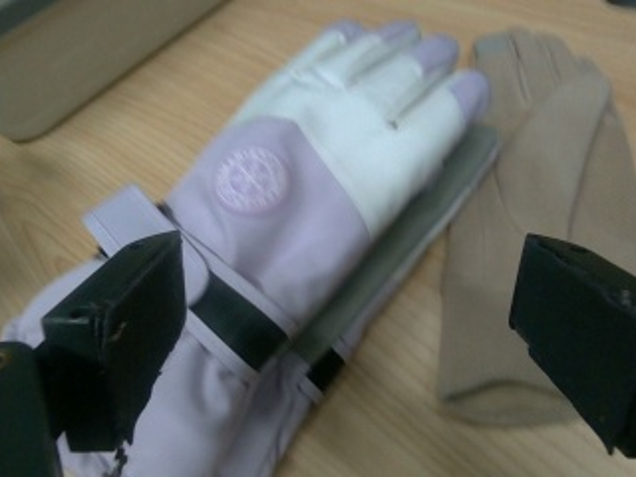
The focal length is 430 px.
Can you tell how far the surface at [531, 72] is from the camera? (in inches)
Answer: roughly 10.8 inches
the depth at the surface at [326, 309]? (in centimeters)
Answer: roughly 18.4 centimeters
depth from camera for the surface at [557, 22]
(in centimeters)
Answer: roughly 30.1 centimeters
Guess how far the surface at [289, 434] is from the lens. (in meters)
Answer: roughly 0.168 meters
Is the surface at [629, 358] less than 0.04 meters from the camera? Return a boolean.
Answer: false
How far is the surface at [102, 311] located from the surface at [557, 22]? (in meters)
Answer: roughly 0.348 meters
